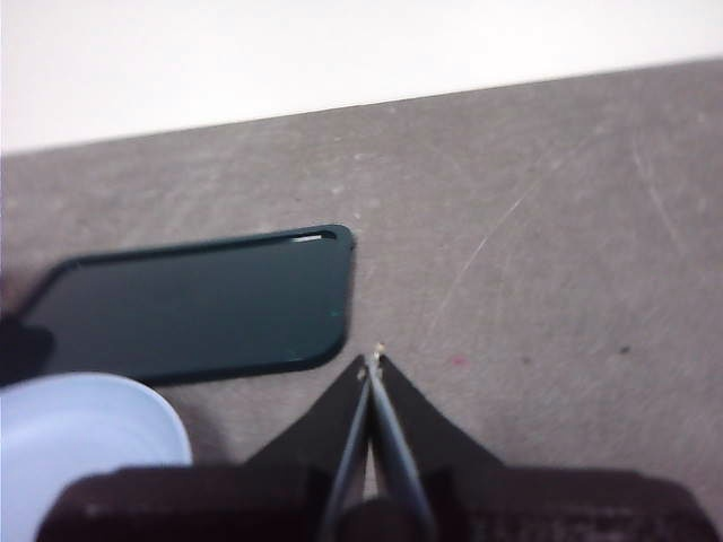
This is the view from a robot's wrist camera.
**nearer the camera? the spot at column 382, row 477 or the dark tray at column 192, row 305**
The spot at column 382, row 477 sits closer.

